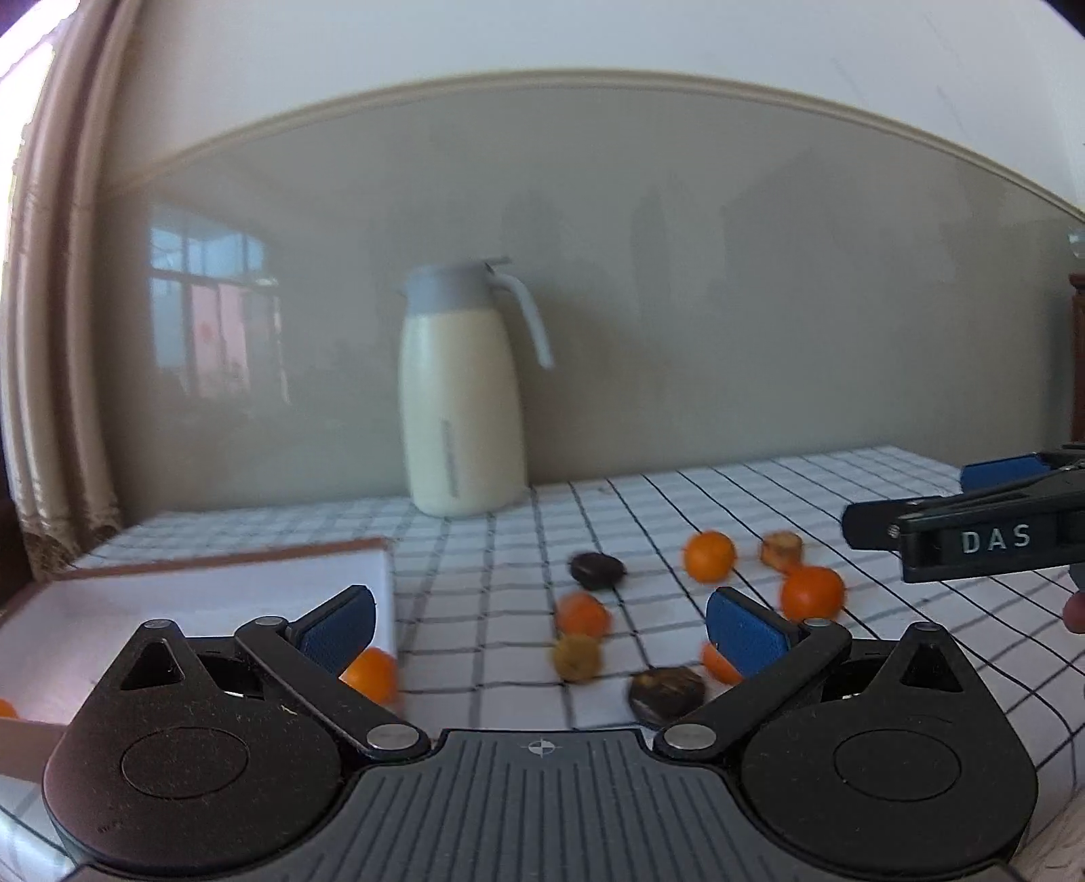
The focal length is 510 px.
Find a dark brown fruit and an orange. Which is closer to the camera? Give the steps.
Dark brown fruit: pixel (661, 696), depth ≈ 20.8 cm
Orange: pixel (710, 555), depth ≈ 33.7 cm
Comparison: 20.8 < 33.7
Closer to the camera: dark brown fruit
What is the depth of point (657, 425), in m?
0.646
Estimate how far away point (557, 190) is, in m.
0.578
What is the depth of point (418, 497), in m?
0.542
